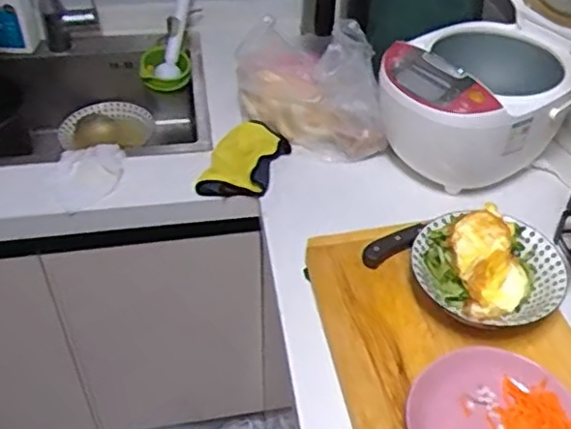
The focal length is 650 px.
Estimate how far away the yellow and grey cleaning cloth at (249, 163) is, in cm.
112.2
